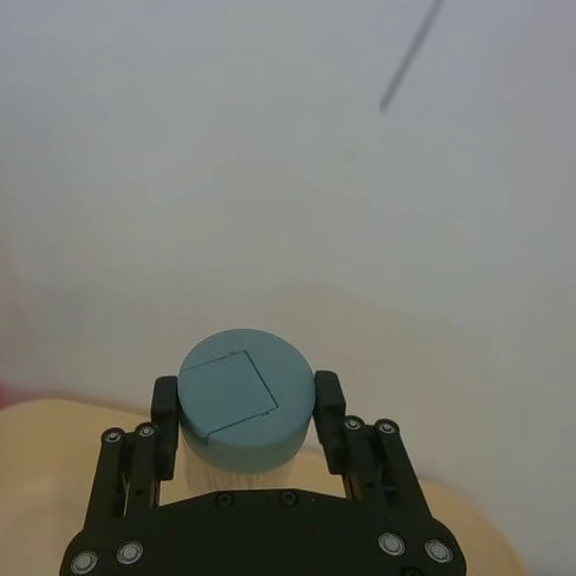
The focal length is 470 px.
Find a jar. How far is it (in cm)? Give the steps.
Pixel: (244, 402)
Endpoints: (246, 329), (246, 473)
Size in pixels = 473 − 329 = 144 px
Actual size ≈ 5.2 cm
Distance = focal length × actual size ÷ size in pixels = 470 × 5.2 ÷ 144 = 17.0 cm
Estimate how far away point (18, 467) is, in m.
0.336
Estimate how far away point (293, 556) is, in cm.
9.6
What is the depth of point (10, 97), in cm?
24.4
